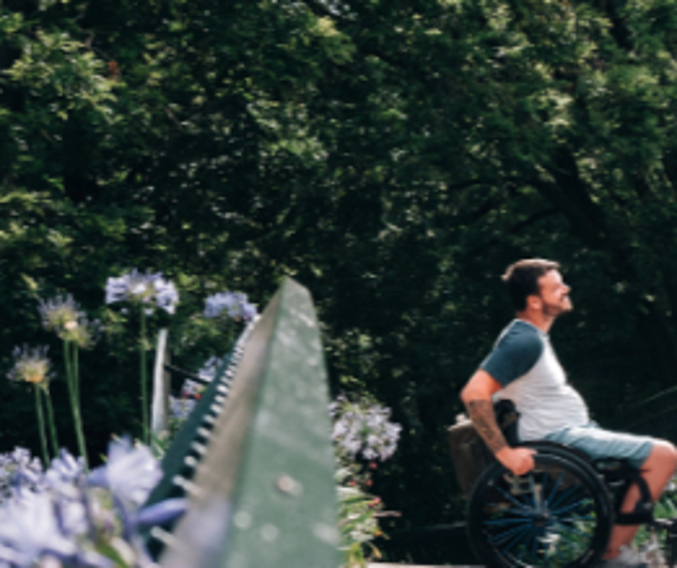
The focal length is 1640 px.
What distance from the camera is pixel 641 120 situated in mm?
19163

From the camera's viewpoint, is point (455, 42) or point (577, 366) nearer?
point (455, 42)

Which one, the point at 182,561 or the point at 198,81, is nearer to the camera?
the point at 182,561

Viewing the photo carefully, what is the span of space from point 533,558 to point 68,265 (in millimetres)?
9088

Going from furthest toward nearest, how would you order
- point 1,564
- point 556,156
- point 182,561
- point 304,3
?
1. point 556,156
2. point 304,3
3. point 1,564
4. point 182,561

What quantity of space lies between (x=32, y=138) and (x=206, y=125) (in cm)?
374

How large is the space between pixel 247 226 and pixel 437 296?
3.34 meters

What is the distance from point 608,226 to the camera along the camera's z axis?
22765 mm

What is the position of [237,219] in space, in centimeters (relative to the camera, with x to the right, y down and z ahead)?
(-121, -78, 2022)

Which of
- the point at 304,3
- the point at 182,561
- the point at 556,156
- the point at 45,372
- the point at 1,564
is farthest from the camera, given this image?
the point at 556,156

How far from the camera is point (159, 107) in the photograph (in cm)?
1801

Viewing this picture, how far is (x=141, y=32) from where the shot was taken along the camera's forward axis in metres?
17.6

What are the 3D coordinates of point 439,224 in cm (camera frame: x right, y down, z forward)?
(136, -80, 2215)

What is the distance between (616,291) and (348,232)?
4.13 m

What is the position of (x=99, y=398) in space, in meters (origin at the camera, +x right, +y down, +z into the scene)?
(-2.35, 1.14, 16.54)

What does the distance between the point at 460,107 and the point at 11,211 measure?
5.44m

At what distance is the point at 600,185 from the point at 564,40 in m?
3.81

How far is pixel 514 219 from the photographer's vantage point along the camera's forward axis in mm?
24156

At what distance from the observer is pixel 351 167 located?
788 inches

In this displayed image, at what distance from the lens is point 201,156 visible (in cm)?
1943

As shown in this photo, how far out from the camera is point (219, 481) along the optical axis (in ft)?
3.88

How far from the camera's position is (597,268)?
75.1 ft

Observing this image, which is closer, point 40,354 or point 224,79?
point 40,354
